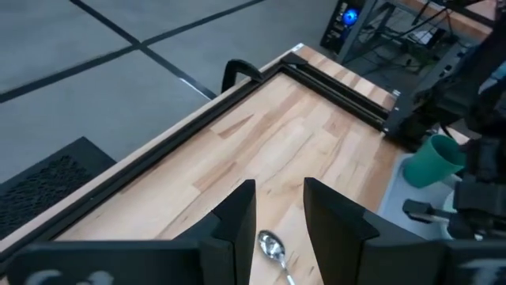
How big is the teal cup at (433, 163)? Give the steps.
Real span ≈ 11.6 cm
Endpoints: (412, 185), (455, 142)
Span in pixels = √((455 − 412)² + (185 − 142)²) = 61 px
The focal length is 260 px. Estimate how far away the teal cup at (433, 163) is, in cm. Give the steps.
Distance = focal length × real span / span in pixels = 260 × 11.6 / 61 = 49.4 cm
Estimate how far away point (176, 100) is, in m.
1.763
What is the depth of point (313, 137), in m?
0.575
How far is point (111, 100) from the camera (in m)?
1.643
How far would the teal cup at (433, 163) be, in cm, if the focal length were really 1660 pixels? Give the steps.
Distance = focal length × real span / span in pixels = 1660 × 11.6 / 61 = 315.7 cm
